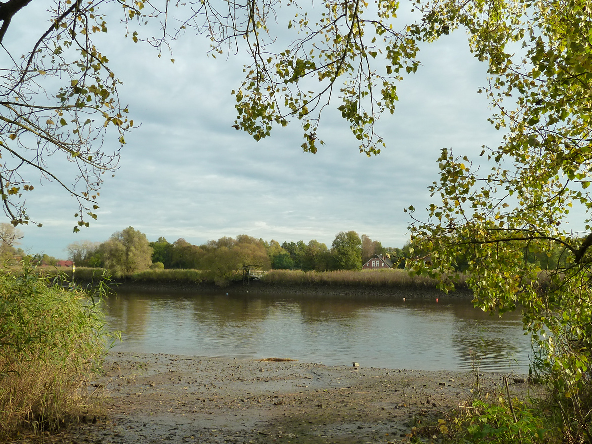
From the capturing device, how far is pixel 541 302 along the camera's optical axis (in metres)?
5.86

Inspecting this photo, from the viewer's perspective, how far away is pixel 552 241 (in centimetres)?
612

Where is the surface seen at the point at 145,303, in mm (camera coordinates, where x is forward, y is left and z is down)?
(39474, 12980, 7088)

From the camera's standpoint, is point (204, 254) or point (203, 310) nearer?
point (203, 310)

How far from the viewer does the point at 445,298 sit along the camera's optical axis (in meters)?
46.5

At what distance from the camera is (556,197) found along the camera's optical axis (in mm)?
6033

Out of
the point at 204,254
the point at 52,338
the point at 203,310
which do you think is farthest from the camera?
the point at 204,254

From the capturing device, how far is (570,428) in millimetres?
4647

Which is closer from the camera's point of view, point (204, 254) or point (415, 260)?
point (415, 260)

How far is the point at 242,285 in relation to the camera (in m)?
62.4

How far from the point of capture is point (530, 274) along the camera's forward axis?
6140 millimetres

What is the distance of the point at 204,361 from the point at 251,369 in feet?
6.84

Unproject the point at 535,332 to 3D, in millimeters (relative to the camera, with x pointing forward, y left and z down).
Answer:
(6539, -3396, 1575)

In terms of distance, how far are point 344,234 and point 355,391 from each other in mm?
68982

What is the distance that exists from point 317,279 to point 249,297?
10797mm

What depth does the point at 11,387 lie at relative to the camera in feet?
20.0

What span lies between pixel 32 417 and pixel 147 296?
1789 inches

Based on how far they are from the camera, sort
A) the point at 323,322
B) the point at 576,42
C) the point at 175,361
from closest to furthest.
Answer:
the point at 576,42 → the point at 175,361 → the point at 323,322

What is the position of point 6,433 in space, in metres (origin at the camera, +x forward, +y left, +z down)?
(6.12, 3.94, 2.88)

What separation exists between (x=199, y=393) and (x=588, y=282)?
7.59 metres

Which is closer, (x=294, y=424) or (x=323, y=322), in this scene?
(x=294, y=424)

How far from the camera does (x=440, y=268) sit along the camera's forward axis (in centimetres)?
590

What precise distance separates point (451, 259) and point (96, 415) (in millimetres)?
6143
